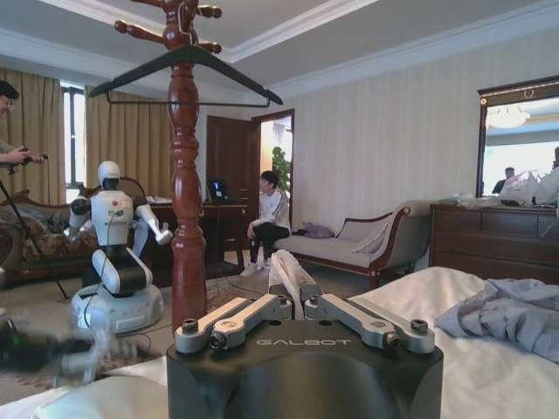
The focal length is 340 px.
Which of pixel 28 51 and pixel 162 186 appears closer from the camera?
pixel 28 51

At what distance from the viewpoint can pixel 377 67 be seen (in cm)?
384.9

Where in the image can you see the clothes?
[288, 270]

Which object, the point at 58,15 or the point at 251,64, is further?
the point at 251,64

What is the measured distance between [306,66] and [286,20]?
0.918 meters

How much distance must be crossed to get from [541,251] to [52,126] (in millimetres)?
5273

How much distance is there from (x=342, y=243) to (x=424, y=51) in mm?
2141

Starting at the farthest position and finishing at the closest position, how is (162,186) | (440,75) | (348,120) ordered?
1. (162,186)
2. (348,120)
3. (440,75)

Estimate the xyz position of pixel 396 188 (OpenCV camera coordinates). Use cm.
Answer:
(131.2, -24.9, 370.7)

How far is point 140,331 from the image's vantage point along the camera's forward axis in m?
2.267

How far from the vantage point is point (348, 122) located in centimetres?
416.1

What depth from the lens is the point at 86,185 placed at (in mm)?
4457

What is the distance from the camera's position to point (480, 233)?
2676mm

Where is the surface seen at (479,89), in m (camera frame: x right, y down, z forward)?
(1.798, -1.086, 3.003)

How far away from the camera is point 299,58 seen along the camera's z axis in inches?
156.52

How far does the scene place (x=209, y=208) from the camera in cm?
353.9

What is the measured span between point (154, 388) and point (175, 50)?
2.238 feet

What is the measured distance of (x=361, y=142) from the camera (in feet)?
13.218
